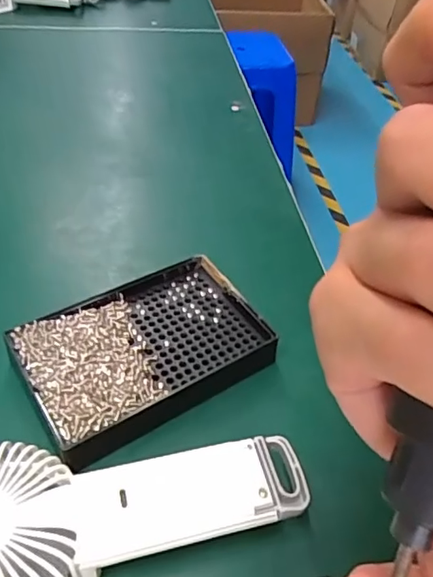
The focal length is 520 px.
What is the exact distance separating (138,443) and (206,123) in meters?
0.375

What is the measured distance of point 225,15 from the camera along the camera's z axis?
1.538 metres

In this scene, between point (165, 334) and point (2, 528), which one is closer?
point (2, 528)

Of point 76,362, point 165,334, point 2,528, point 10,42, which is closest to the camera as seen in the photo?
point 2,528

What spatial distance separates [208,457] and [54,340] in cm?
11.4

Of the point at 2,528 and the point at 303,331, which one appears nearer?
the point at 2,528

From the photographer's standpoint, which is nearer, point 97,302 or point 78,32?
point 97,302

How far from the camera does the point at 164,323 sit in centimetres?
32.9

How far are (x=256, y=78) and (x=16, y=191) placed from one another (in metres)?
0.961

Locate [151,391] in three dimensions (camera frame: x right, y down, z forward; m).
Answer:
(-0.036, 0.057, 0.291)

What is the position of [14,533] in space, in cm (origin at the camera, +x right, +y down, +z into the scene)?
(-8.0, 9.7, 21.2)

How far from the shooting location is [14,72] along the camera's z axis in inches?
24.61

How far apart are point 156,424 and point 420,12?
0.242 m

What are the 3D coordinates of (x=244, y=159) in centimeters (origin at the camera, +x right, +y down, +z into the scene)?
(2.7, -12.6, 50.7)

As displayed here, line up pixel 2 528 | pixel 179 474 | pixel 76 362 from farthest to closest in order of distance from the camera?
pixel 76 362 > pixel 179 474 > pixel 2 528

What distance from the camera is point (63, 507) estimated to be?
224 millimetres

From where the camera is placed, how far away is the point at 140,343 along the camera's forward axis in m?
0.316

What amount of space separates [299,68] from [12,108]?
1.454 meters

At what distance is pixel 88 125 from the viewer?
2.010ft

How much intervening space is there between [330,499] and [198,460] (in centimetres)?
7.1

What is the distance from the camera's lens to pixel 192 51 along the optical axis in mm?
710

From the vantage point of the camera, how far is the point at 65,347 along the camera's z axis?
299mm

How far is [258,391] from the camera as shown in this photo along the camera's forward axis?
12.36 inches
